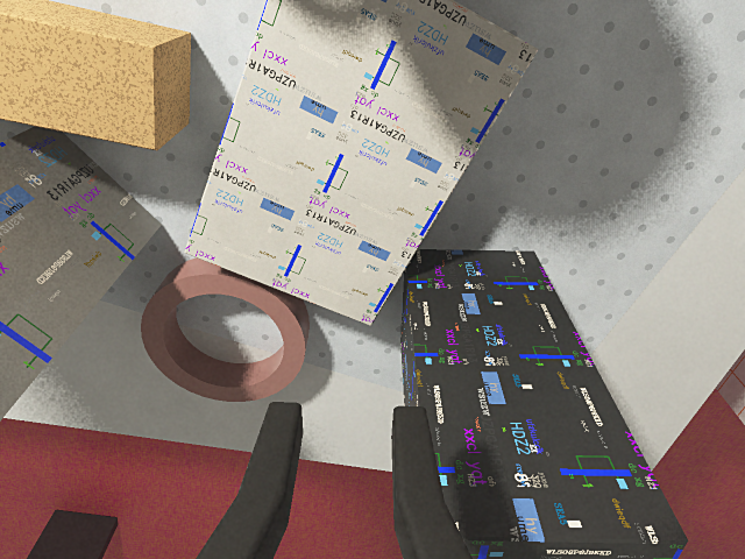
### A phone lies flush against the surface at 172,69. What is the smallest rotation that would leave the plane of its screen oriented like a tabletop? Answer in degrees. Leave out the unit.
90

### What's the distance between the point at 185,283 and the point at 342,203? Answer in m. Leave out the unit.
0.113

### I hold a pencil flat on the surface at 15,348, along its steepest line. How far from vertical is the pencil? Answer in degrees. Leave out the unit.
0

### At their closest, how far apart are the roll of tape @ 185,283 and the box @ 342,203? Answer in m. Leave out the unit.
0.013

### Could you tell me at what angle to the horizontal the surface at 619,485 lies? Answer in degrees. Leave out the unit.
90

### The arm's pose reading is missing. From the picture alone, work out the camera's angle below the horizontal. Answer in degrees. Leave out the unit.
58

